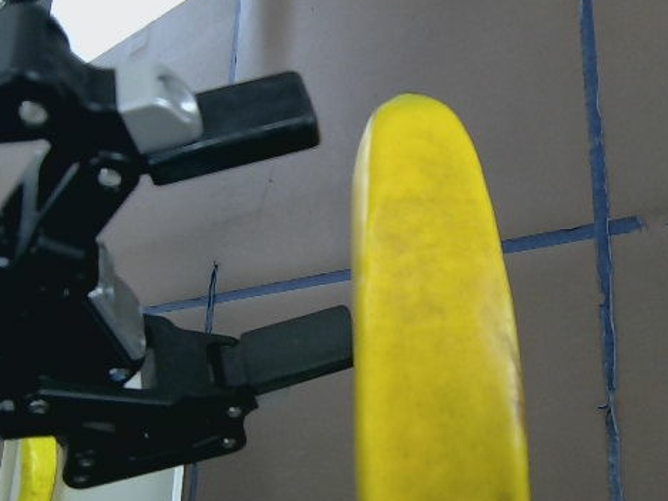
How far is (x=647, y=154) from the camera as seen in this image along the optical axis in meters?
0.404

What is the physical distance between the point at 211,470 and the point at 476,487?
54.5 centimetres

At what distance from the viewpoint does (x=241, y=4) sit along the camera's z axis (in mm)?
769

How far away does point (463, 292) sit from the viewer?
0.119 m

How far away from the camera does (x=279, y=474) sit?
1.806 feet

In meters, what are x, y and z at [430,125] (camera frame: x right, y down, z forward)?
(0.021, -0.027, 0.141)

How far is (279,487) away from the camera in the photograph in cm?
54.7

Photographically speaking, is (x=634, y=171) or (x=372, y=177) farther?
(x=634, y=171)

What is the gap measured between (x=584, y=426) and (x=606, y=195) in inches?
5.79

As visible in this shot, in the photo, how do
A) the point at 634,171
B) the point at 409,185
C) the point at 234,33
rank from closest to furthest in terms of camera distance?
the point at 409,185
the point at 634,171
the point at 234,33

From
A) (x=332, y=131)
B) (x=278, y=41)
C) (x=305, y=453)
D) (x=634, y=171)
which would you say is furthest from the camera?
(x=278, y=41)

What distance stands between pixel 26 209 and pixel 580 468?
33.5 centimetres

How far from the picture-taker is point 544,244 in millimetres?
436

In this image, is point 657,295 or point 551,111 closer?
point 657,295

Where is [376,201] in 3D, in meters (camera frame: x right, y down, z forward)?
(0.008, -0.010, 0.129)

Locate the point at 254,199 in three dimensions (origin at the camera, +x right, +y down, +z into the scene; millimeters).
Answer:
(-79, -50, 666)

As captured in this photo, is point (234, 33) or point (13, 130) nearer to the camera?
point (13, 130)

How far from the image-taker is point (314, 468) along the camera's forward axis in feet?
1.726

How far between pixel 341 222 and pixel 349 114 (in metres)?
0.102

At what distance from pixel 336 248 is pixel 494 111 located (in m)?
0.175

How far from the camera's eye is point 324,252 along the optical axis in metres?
0.579

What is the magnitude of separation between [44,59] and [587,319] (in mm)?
341

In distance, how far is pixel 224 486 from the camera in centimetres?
59.4
